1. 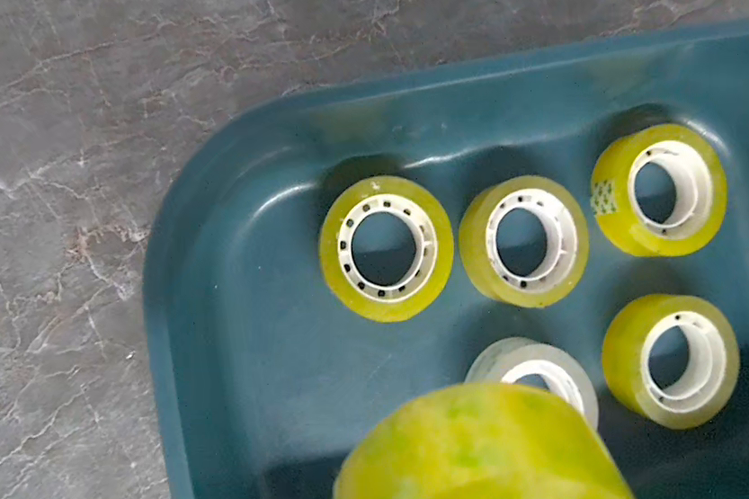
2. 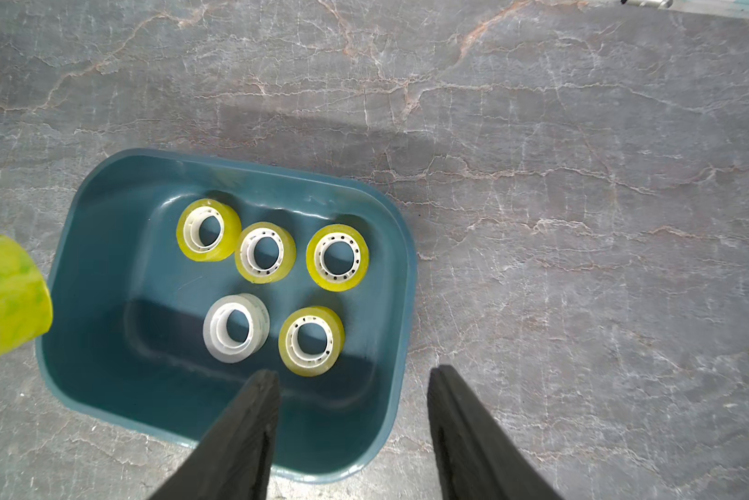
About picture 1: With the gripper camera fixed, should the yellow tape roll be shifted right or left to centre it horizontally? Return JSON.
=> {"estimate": "left"}
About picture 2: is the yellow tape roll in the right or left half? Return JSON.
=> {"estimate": "left"}
